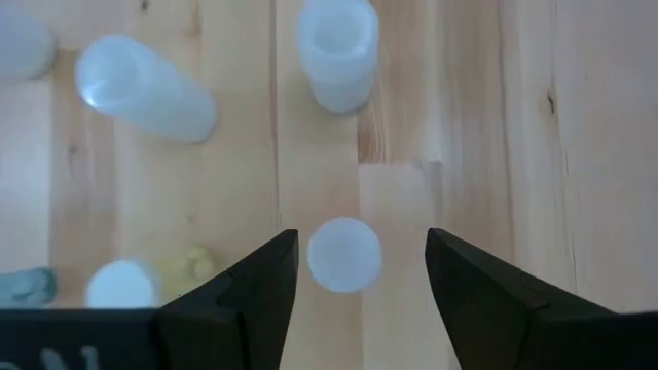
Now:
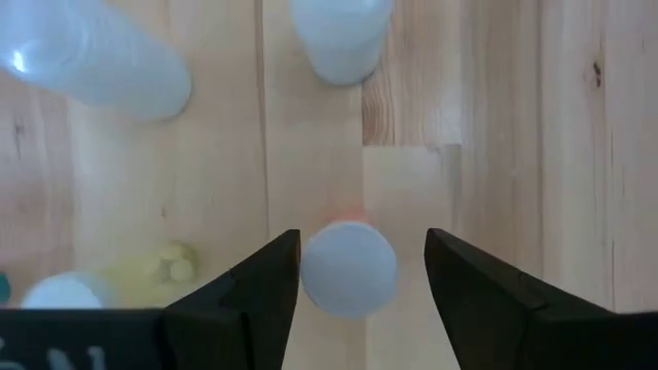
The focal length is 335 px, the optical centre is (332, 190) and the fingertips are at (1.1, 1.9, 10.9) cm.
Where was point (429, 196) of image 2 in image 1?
[416, 205]
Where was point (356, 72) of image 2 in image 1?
[350, 104]
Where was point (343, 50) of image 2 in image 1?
[341, 88]
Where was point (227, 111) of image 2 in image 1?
[246, 135]
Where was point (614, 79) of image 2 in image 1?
[565, 108]
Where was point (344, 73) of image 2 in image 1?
[341, 104]
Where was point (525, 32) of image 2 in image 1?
[491, 71]
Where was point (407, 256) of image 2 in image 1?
[399, 256]
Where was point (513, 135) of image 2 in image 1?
[485, 154]
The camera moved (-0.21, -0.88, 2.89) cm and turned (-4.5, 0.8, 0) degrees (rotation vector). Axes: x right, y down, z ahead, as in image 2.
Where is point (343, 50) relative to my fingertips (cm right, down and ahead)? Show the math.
Match in image 1: (341, 88)
Lens distortion: small
Without the rotation = (341, 88) rotated by (4.5, -0.8, 0) degrees = (337, 59)
Disparity in y = 59 - 50 = 9 px, too small to triangulate
Estimated depth ≈ 10.8 cm
Right of the camera = (x - centre x) · depth / focal length = (343 - 332) · 10.8 / 335 = 0.4 cm
Down from the camera = (y - centre y) · depth / focal length = (50 - 190) · 10.8 / 335 = -4.5 cm
From the fingertips = (right, down, depth) - fingertips = (0.4, -4.5, 10.8) - (1.1, 1.9, 10.9) = (-0.7, -6.4, -0.1) cm
Between the fingers? no
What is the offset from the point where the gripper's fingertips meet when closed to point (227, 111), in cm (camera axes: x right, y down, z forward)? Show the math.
Match in image 1: (246, 135)
Lens distortion: small
Without the rotation = (246, 135) rotated by (4.5, -0.8, 0) degrees = (240, 107)
Disparity in x = 240 - 227 = 13 px
Pixels from centre = 240 - 332 = -92 px
Depth = (focal length · move right - pixels from centre · move ahead) / disparity = (335 · (-0.21) - (-92) · 2.89) / 13 = (-70.35 - (-265.88)) / 13 = 195.53 / 13 = 15.0 cm
Right of the camera = (x - centre x) · depth / focal length = (227 - 332) · 15.0 / 335 = -4.7 cm
Down from the camera = (y - centre y) · depth / focal length = (111 - 190) · 15.0 / 335 = -3.5 cm
From the fingertips = (right, down, depth) - fingertips = (-4.7, -3.5, 15.0) - (1.1, 1.9, 10.9) = (-5.8, -5.4, 4.1) cm
Between the fingers? no
